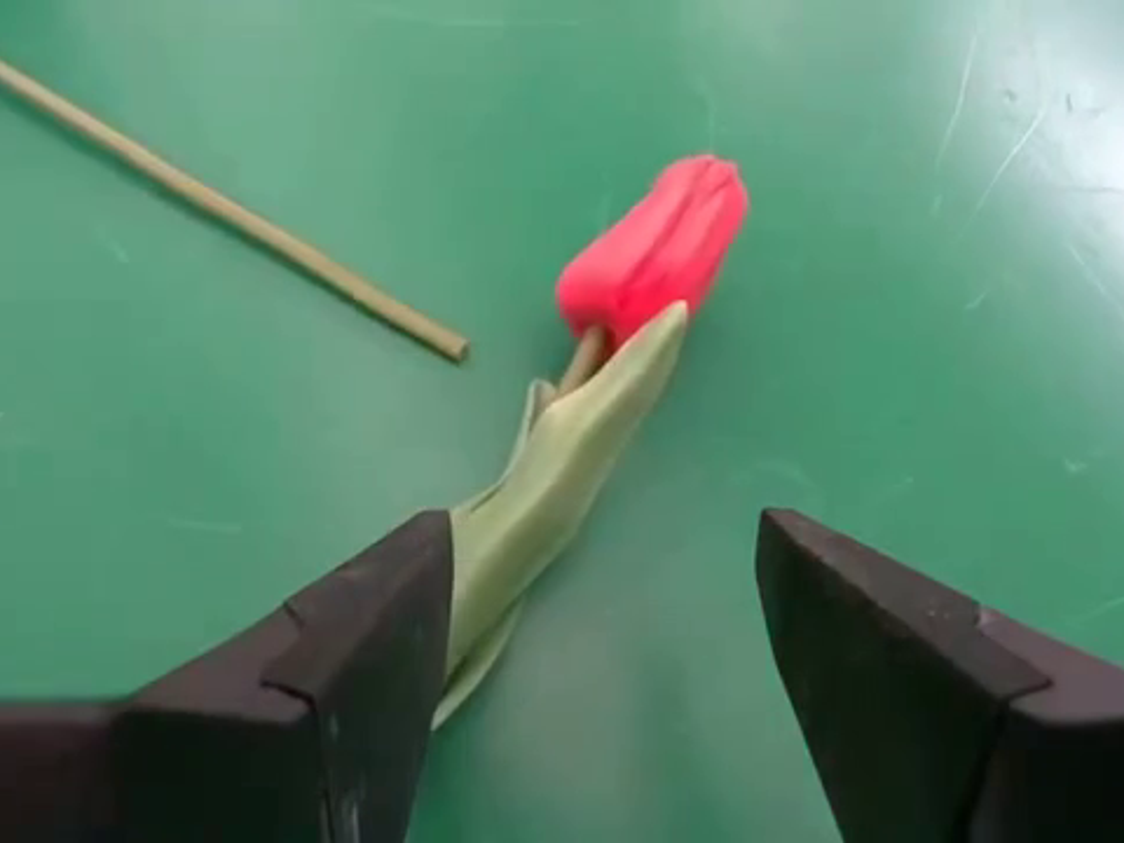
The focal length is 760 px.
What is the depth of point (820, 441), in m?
0.163
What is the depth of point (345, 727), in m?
0.063
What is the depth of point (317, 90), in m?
0.214
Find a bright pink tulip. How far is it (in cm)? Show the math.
Position in the image: (647, 268)
Edge pixels: (625, 218), (704, 299)
Apparent size = √((704 − 625)² + (299 − 218)²) = 113 px
Real size ≈ 2.3 cm
Depth = focal length × real size ÷ apparent size = 760 × 2.3 ÷ 113 = 15.5 cm
